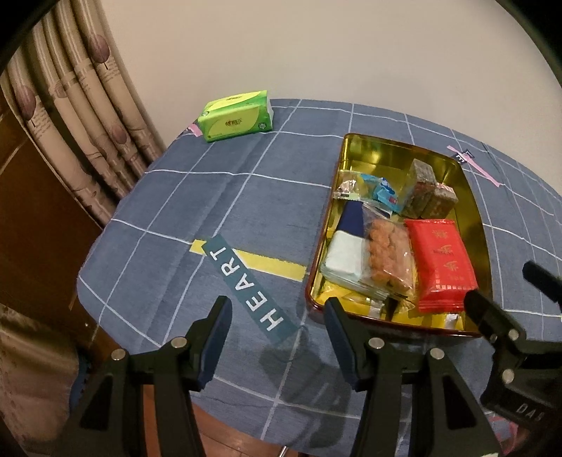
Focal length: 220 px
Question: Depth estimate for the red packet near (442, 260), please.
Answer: 13.9cm

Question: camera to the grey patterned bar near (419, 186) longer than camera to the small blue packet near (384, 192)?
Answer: Nope

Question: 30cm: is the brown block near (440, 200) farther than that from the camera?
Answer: Nope

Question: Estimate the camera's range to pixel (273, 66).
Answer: 38.9cm

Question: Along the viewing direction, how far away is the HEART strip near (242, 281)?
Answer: 21.4cm

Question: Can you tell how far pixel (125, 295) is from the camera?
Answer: 22.4cm

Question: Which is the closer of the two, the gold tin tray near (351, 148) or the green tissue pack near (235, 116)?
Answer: The gold tin tray

